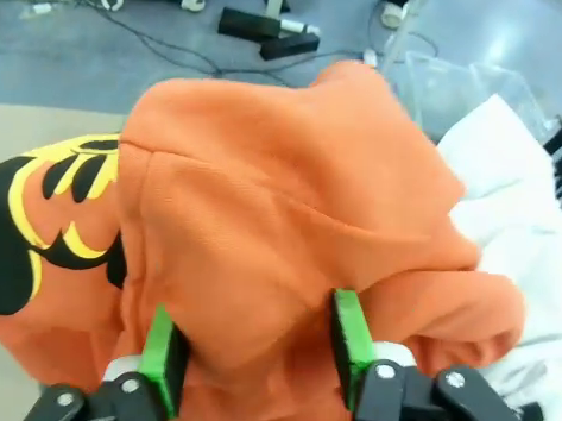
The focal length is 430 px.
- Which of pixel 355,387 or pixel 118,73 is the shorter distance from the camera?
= pixel 355,387
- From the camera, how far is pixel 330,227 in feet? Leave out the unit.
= 0.4
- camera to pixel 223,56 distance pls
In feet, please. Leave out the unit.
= 5.7
